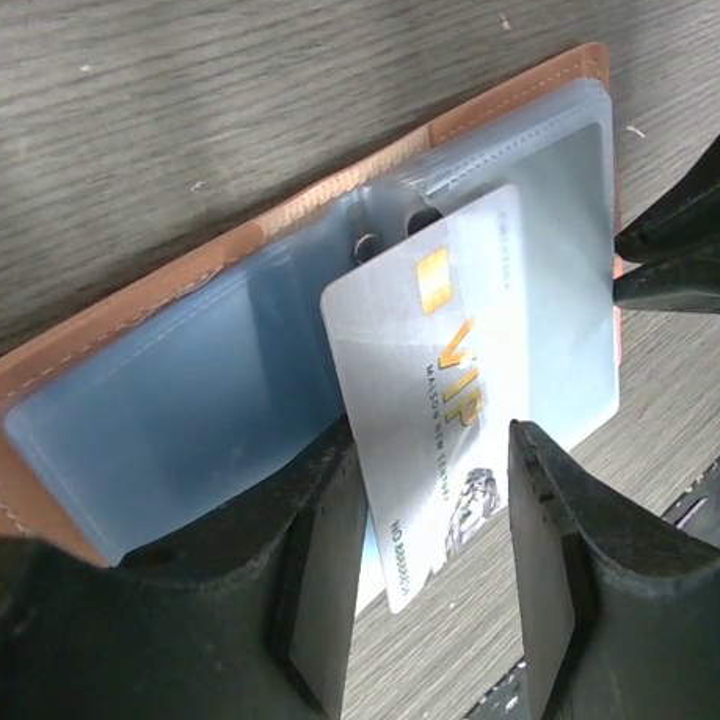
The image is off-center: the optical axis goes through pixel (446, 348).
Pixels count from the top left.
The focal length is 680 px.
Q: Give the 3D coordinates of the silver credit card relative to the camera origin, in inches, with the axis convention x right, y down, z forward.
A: -0.2, -0.3, 5.1
